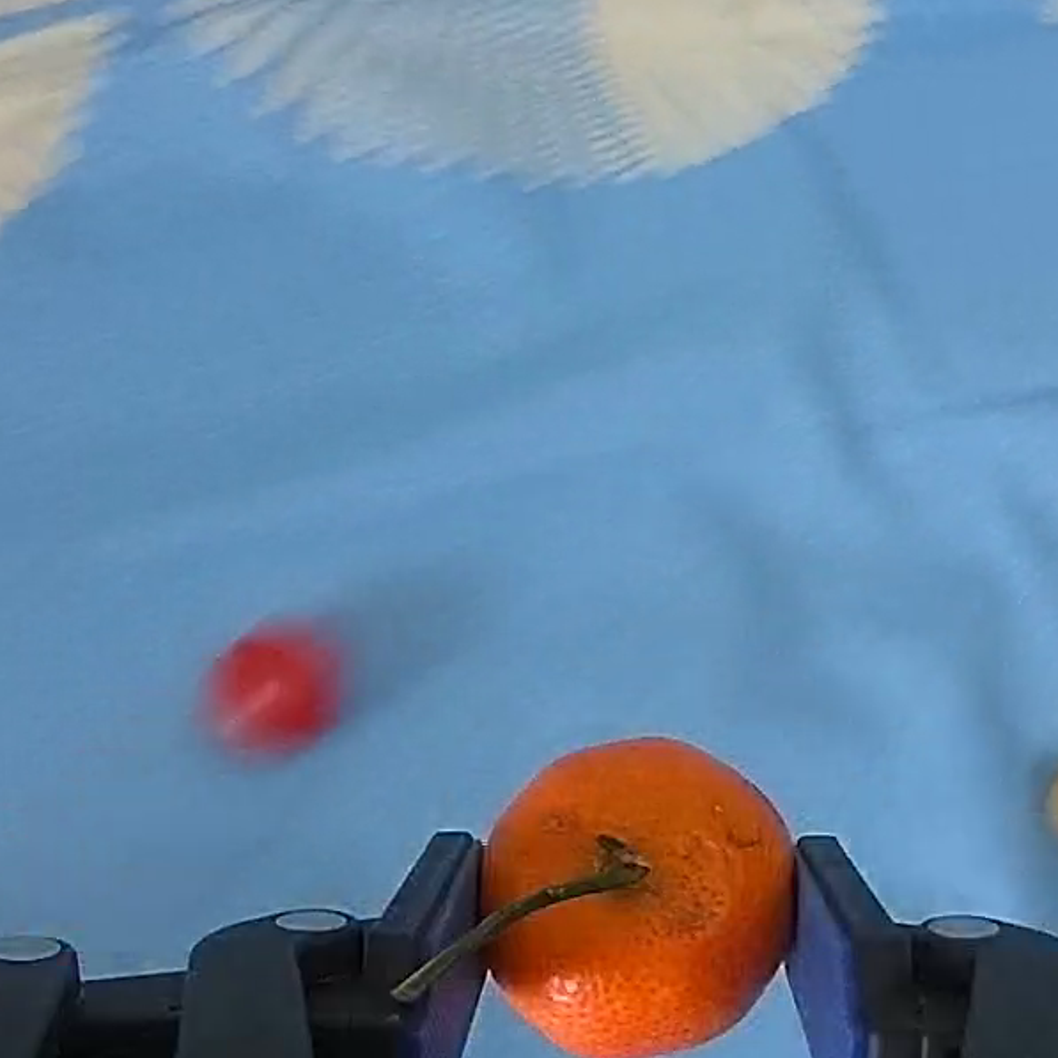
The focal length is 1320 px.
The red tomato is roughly 33 mm across.
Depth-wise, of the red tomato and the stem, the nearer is the stem.
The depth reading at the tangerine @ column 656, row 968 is 124 mm.
